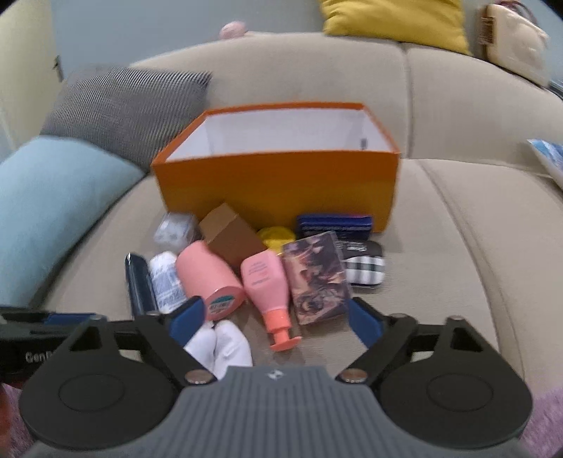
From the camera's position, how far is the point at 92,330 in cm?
7.0

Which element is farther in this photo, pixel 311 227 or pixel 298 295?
pixel 311 227

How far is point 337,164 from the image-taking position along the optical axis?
26.2 centimetres

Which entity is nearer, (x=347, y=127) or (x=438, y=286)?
(x=438, y=286)

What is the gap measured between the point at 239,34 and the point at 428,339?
0.747m

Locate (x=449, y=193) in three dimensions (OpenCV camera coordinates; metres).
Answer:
(0.322, -0.083, 0.403)

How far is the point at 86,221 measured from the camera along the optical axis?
36.6 centimetres

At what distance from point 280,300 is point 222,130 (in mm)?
341

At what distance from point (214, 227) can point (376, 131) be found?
0.258 meters

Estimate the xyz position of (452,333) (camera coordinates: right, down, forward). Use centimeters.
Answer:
(6.1, 3.3, 7.1)

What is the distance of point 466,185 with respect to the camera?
1.380 feet

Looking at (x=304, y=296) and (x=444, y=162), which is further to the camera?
(x=444, y=162)

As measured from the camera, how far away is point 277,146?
463 mm

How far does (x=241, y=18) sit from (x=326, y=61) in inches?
11.84

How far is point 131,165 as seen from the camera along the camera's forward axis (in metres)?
0.481

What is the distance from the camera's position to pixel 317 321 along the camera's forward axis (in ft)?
0.784

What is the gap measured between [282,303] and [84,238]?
1.206 feet

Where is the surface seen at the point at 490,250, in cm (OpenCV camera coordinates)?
(32.5, 1.8, 29.6)

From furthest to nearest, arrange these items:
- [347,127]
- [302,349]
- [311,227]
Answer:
[347,127], [311,227], [302,349]

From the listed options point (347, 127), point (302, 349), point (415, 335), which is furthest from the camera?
point (347, 127)

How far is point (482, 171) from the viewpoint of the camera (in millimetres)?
458

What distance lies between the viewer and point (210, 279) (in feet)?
0.800

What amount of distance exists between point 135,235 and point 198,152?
0.174 metres
